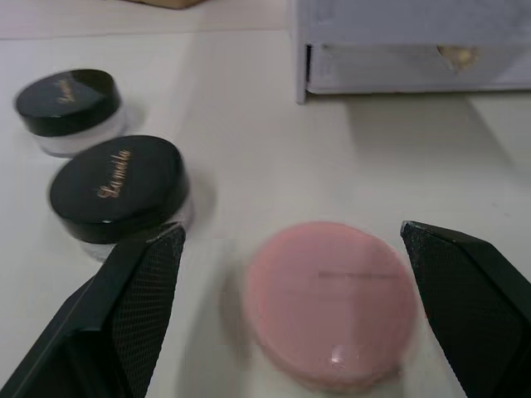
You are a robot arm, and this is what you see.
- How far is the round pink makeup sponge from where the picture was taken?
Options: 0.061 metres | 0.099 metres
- 0.099 metres
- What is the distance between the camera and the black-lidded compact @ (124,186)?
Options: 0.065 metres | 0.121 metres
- 0.121 metres
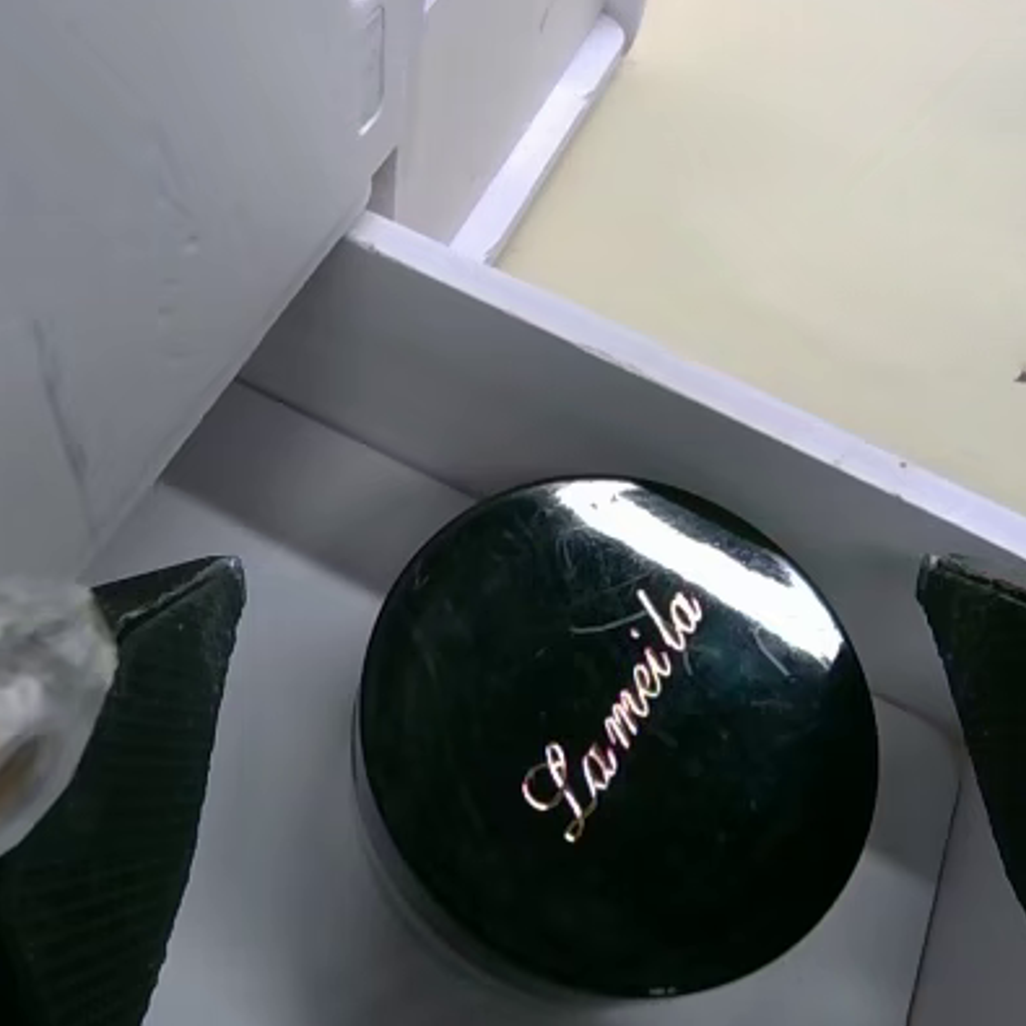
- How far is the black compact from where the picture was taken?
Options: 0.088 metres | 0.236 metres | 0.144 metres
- 0.088 metres
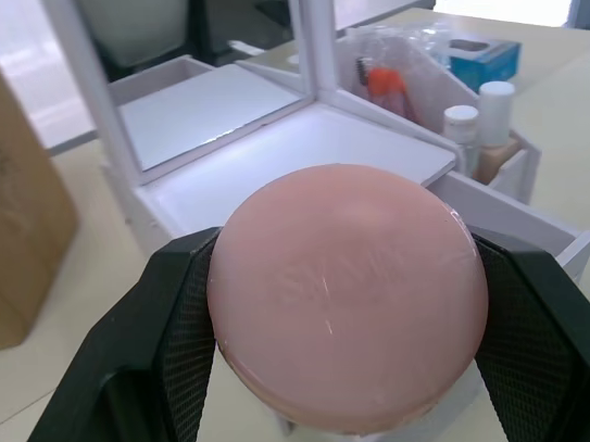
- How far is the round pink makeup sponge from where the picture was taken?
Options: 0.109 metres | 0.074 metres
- 0.074 metres
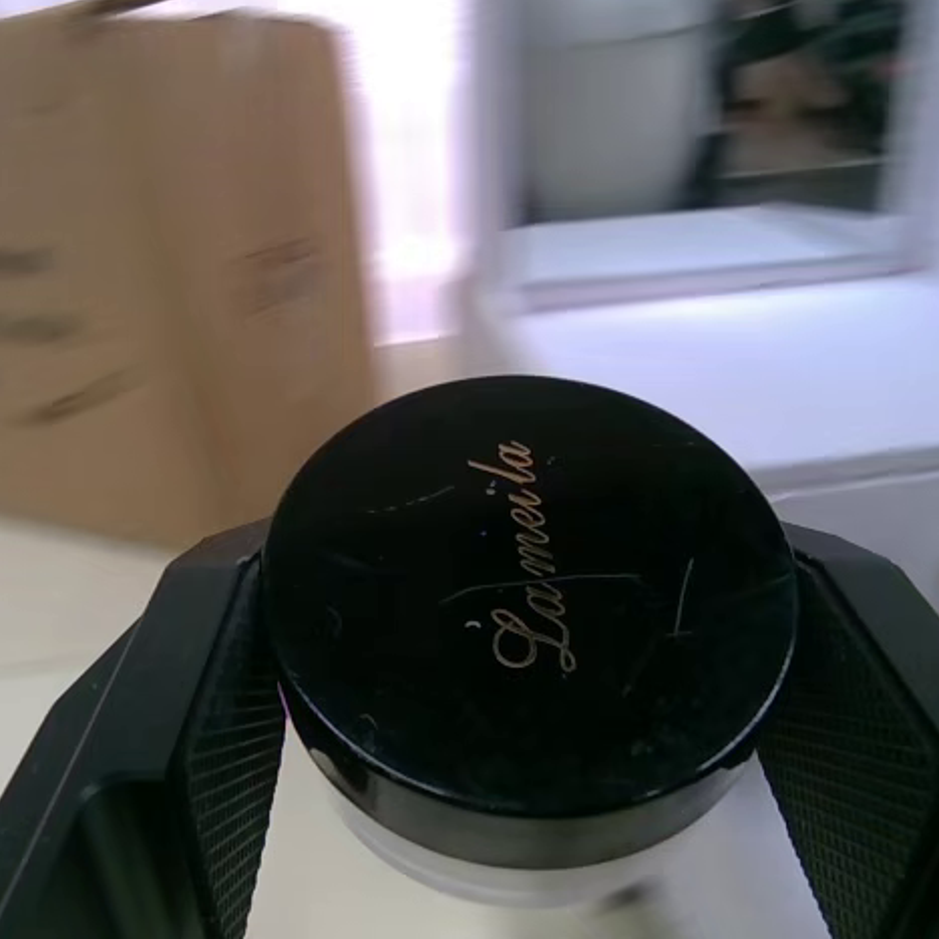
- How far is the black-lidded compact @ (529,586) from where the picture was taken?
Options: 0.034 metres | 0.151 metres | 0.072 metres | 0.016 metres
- 0.072 metres
